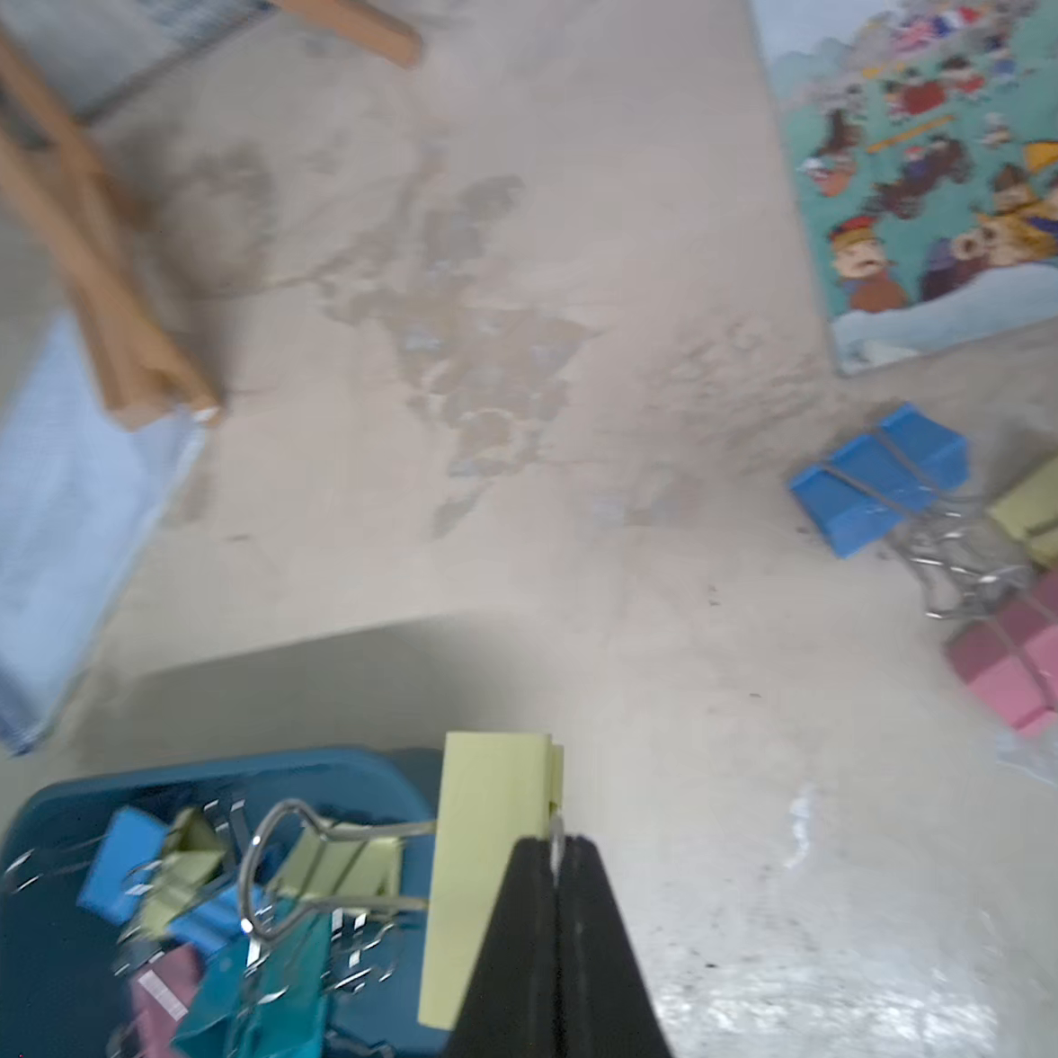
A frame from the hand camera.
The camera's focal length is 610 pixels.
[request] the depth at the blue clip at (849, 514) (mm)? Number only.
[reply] 214
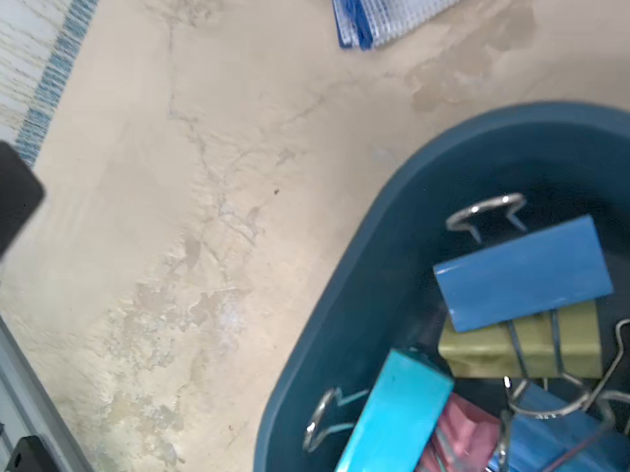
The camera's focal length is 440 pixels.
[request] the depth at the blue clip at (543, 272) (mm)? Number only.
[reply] 144
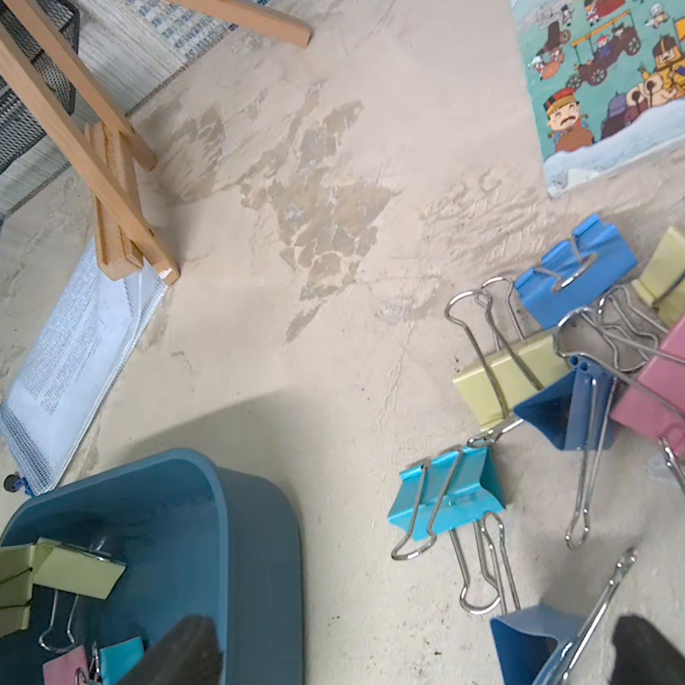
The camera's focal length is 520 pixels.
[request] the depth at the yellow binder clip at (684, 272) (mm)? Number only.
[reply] 211
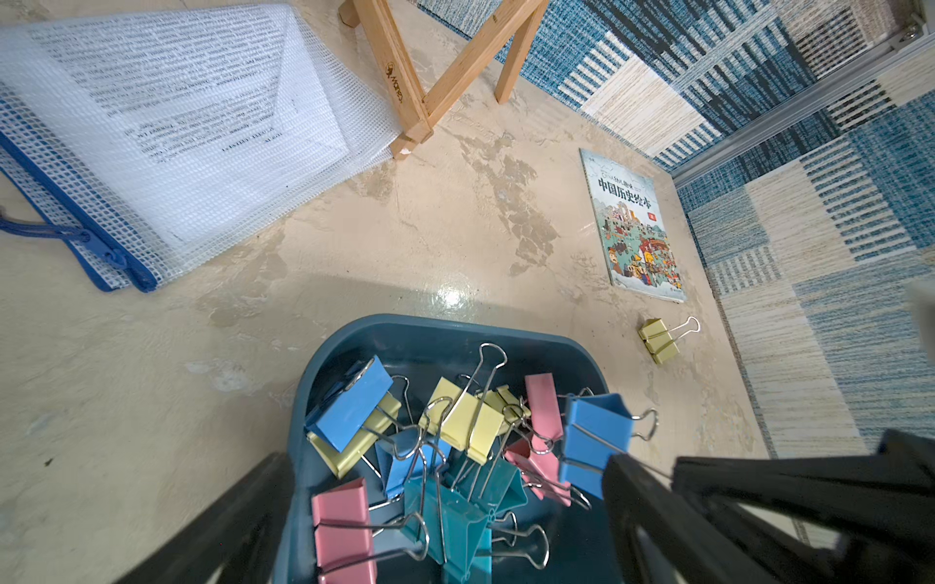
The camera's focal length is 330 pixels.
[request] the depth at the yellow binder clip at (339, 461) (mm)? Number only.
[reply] 183
